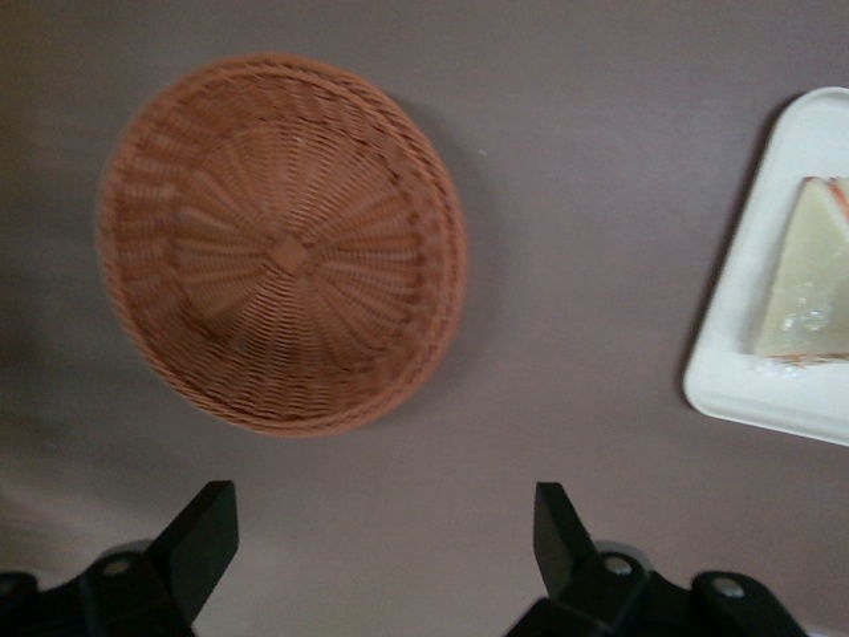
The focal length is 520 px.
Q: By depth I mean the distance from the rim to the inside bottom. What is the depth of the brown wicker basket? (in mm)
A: 44
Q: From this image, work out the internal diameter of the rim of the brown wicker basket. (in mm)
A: 273
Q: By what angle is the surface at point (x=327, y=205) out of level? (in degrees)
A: 2
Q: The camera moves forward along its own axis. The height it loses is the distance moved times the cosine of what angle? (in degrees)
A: 15
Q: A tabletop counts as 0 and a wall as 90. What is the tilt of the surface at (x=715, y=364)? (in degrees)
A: 1
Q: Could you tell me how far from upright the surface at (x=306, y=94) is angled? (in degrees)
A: 31
